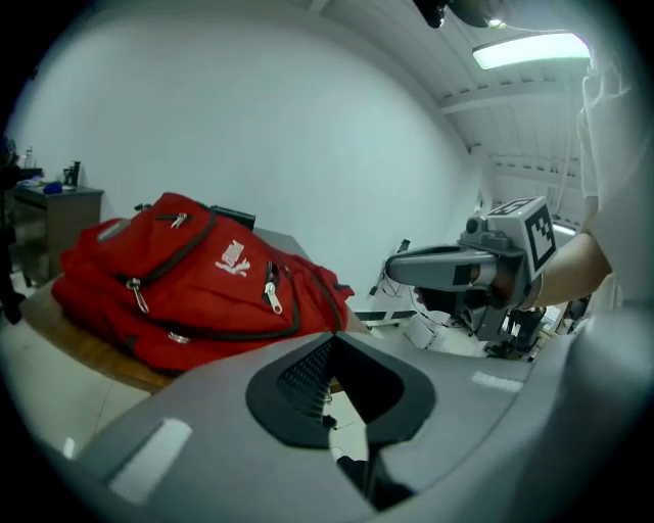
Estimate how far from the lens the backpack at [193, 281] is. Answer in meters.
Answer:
roughly 0.147 m
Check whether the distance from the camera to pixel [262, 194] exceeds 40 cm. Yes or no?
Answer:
yes
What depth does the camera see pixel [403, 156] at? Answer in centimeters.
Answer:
roughly 115.0 cm
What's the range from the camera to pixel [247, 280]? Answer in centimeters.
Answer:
roughly 19.6 cm
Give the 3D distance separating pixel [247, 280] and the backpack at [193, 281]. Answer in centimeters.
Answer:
roughly 6.9 cm
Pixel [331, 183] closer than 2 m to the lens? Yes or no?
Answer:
yes
